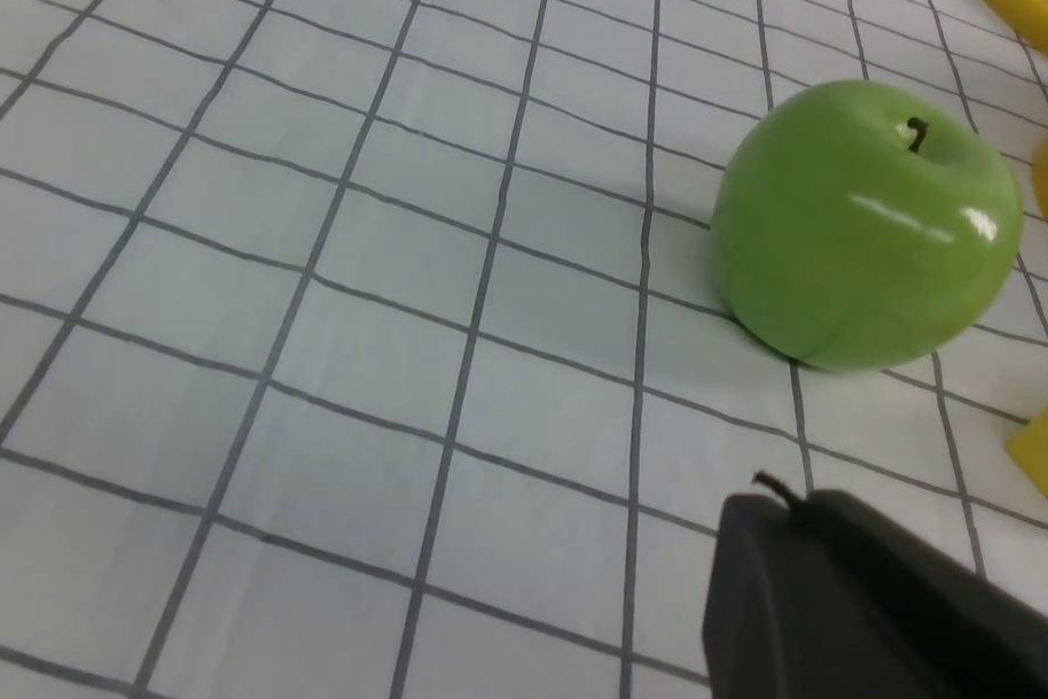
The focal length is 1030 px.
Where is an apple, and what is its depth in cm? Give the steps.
Location: (866, 223)
Edge pixels: (736, 151), (983, 313)
Size in the image = √((983 - 736)² + (313 - 151)²) = 295 px
Actual size ≈ 7.5 cm
Depth = focal length × actual size / size in the image = 1030 × 7.5 / 295 = 26.2 cm
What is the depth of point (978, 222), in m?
0.26
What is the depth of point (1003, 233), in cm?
26.4
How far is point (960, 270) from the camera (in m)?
0.26
